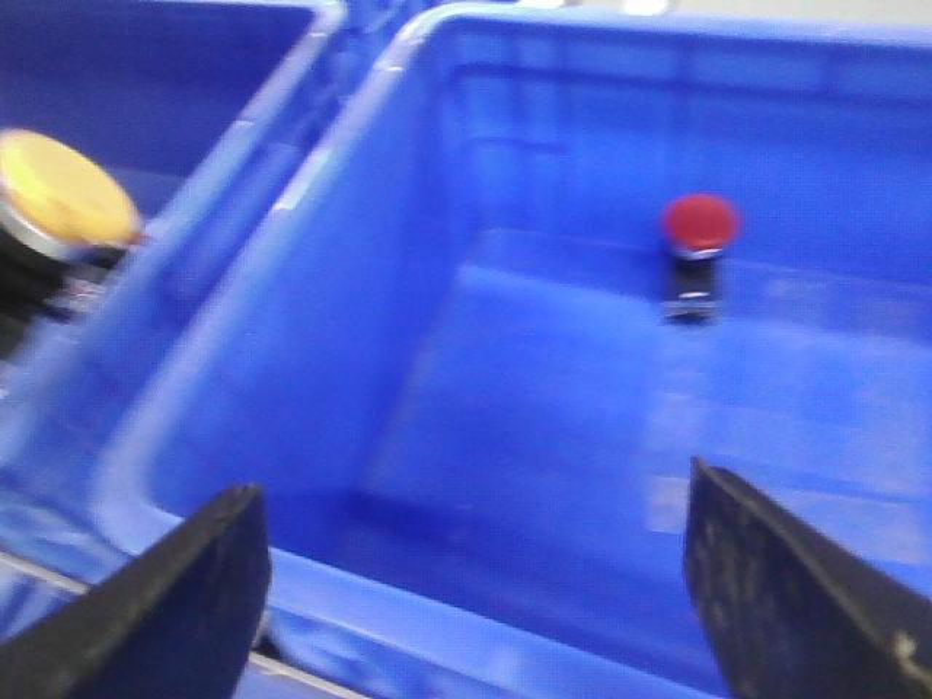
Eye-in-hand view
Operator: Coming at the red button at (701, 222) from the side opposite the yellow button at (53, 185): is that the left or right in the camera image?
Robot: Right
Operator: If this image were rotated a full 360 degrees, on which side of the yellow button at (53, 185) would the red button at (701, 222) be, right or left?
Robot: Right
